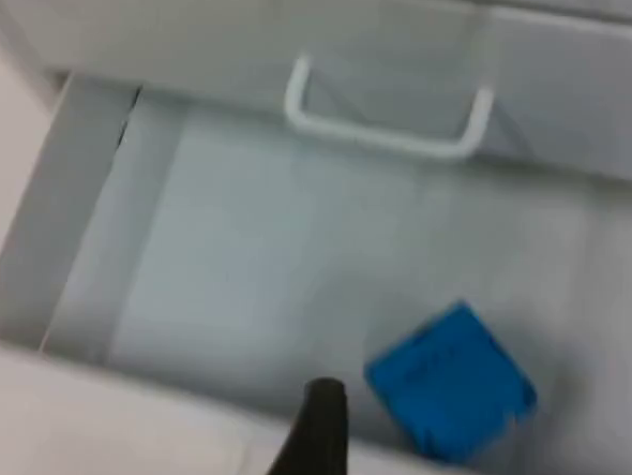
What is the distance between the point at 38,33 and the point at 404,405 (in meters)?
0.211

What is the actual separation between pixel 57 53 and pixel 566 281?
265mm

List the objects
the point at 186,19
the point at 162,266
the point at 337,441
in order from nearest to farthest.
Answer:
1. the point at 337,441
2. the point at 186,19
3. the point at 162,266

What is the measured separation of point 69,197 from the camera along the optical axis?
340mm

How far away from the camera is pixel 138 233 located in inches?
14.49

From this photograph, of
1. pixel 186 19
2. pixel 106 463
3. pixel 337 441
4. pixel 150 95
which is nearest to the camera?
pixel 337 441

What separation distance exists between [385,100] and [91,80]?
154 mm

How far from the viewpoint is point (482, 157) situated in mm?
364

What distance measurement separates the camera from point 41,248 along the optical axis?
1.099ft

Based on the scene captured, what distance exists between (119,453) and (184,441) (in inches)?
1.28

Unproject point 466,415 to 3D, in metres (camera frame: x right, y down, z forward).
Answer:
(0.057, 0.068, 0.250)

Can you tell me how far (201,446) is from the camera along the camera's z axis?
31.7 cm

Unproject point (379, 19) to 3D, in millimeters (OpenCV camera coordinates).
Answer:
(21, -70, 214)

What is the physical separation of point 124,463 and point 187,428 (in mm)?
34

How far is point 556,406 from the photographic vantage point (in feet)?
1.029

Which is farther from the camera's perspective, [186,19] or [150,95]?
[150,95]

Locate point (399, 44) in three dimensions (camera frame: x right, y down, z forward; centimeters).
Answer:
(2.8, -6.5, 22.3)

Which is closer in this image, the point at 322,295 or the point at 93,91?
the point at 93,91

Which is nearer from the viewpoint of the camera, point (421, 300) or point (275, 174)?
point (421, 300)

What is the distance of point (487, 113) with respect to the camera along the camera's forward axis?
23.7 cm

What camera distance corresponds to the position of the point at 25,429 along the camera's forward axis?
0.327m

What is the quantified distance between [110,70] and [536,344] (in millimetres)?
237

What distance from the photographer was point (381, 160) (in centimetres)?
37.0
